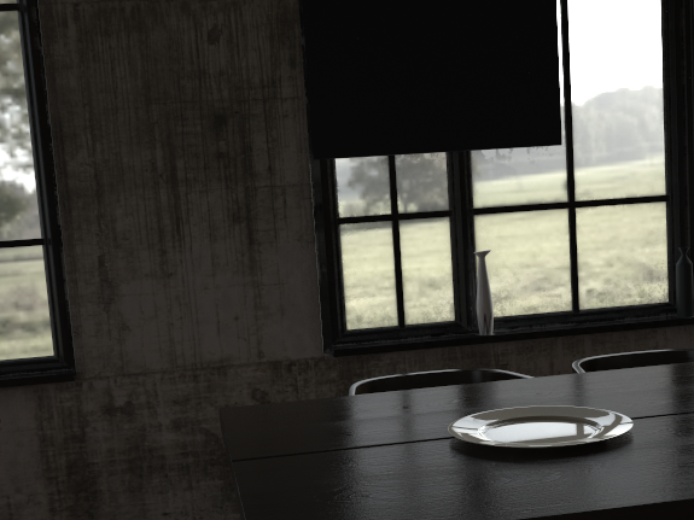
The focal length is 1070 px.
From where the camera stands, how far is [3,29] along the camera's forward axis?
15.9ft

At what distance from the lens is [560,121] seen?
5.20 metres

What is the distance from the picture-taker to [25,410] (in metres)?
4.84

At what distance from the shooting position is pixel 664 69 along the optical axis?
17.6 ft

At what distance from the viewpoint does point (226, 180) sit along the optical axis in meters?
4.94

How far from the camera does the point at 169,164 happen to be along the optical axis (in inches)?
193

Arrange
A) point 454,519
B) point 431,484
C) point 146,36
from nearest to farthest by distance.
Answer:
point 454,519
point 431,484
point 146,36

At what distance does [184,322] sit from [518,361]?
64.0 inches

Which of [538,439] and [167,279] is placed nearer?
[538,439]

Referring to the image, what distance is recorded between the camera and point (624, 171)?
5.35 m

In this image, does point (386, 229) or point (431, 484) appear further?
point (386, 229)

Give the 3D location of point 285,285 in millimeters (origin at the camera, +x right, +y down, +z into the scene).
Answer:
(-287, 120, 5006)

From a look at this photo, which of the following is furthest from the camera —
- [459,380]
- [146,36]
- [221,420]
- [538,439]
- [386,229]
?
[386,229]

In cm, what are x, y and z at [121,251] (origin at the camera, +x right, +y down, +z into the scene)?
(-102, -4, 488)

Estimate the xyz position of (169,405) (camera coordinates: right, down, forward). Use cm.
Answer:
(-82, 68, 495)

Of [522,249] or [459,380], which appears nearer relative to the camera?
[459,380]

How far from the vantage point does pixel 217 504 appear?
197 inches

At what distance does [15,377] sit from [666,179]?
3.29 m

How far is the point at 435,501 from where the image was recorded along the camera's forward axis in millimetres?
2449

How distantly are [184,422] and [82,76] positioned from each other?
5.33 ft

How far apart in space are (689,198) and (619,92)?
2.10ft

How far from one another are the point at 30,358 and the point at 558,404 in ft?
8.59

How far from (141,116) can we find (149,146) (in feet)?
0.45
